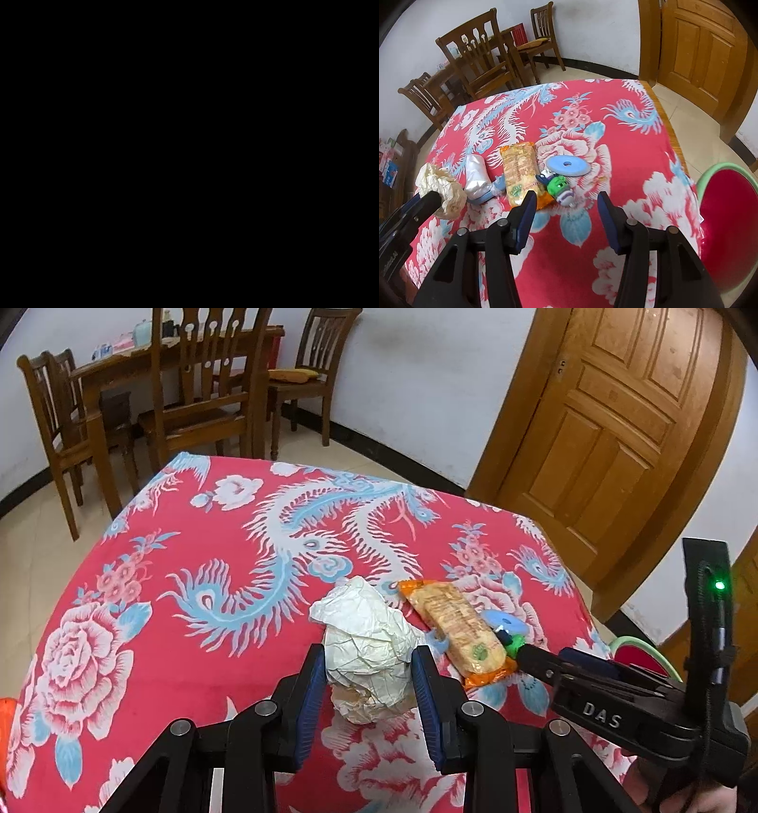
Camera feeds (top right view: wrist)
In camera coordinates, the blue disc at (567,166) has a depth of 169 mm.
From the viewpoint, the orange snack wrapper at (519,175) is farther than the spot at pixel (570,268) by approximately 45 mm.
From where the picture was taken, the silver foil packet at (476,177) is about 150 mm away.
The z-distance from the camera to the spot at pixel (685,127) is 790 mm.
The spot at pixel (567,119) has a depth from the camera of 220 mm.
